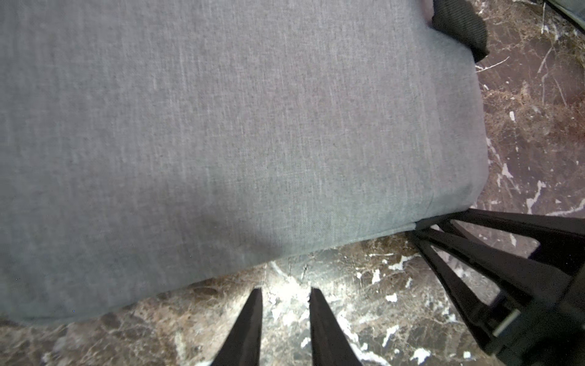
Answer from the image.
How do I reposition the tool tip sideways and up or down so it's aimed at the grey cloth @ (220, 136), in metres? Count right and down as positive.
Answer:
[-0.031, -0.063]
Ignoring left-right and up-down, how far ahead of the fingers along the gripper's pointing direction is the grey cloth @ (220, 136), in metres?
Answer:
0.032
